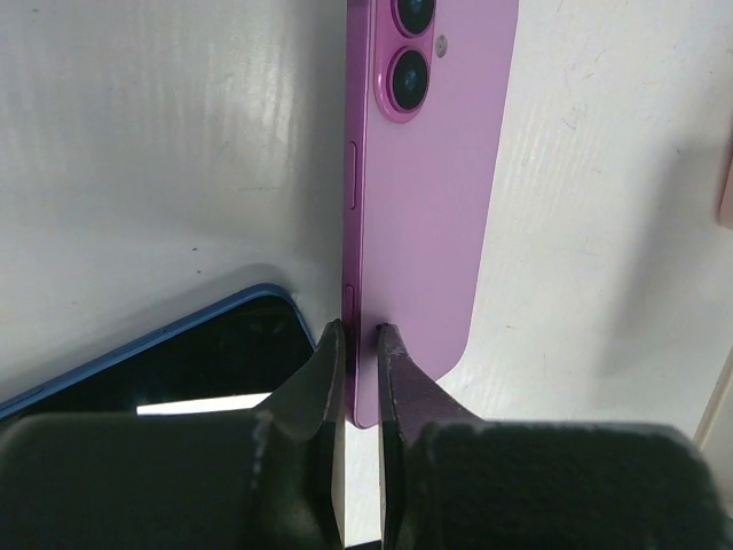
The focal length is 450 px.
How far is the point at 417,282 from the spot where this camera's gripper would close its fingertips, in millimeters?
25

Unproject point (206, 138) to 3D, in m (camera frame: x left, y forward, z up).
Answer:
(0.047, 0.130, 0.042)

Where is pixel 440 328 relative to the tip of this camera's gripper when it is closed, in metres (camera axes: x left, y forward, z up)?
(-0.029, 0.023, 0.000)

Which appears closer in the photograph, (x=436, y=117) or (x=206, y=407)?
(x=436, y=117)

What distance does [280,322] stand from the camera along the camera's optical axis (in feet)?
0.514

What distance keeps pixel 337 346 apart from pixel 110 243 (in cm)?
7.7

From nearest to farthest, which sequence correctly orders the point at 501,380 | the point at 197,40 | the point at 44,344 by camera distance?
the point at 197,40, the point at 44,344, the point at 501,380

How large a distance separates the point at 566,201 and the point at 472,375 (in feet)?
0.277

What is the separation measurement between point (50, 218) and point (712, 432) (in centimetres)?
36.8

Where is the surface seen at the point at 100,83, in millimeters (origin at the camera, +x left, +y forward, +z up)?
(71, 118, 53)

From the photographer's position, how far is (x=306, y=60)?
129mm

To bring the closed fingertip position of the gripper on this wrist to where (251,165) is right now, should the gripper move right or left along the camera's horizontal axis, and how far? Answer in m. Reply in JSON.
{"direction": "left", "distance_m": 0.034}

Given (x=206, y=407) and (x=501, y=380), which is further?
(x=501, y=380)

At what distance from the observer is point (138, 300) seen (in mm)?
145

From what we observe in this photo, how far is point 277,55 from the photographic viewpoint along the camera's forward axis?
0.126 m

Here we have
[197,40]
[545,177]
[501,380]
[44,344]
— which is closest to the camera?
[197,40]

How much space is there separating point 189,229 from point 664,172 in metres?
0.186

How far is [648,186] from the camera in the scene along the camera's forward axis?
0.604 feet

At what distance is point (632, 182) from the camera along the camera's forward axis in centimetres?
18.1

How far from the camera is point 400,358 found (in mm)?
111

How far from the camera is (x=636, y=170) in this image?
0.179m

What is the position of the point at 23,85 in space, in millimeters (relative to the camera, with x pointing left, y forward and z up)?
(88, 113, 50)

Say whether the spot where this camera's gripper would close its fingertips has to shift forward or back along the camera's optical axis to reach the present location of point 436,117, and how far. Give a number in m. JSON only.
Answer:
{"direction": "back", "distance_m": 0.020}

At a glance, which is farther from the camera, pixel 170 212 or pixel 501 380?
pixel 501 380

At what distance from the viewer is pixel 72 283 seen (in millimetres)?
137

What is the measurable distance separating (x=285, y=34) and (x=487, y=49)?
6.0 centimetres

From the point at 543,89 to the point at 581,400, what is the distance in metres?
0.159
